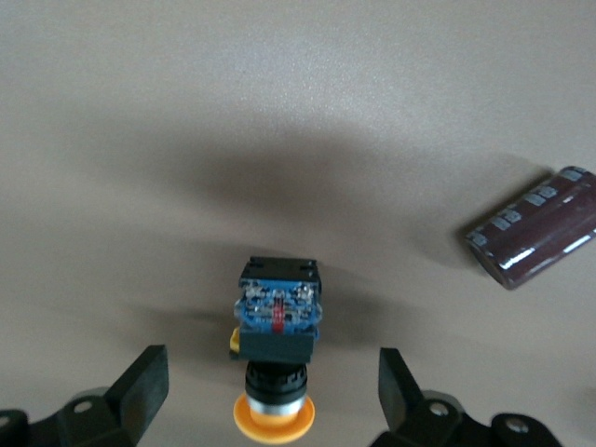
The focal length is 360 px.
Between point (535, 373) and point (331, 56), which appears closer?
point (331, 56)

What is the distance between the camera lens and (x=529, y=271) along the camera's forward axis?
14.5 centimetres

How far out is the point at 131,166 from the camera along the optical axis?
16.5 cm

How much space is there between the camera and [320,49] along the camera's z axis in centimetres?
15.1

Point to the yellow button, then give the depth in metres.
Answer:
(276, 358), 0.154 metres

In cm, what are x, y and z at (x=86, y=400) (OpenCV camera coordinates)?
(-6.5, 5.3, 10.8)

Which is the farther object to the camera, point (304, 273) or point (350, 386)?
point (350, 386)

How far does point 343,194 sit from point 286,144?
34 mm

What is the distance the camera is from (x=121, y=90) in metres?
0.16

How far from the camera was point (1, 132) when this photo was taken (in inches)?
6.38

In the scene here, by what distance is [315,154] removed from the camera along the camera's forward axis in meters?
0.16

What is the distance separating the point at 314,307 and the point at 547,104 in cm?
13.3

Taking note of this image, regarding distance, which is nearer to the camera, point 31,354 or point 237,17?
point 237,17

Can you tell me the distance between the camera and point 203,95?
15.6 cm

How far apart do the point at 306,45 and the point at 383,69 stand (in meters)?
0.03

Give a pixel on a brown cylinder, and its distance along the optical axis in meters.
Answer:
[535, 229], 0.142 meters

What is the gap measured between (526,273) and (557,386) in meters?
0.09

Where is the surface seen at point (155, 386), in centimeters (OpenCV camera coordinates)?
(-5.6, 6.3, 13.8)

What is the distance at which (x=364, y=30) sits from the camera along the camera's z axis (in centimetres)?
14.9
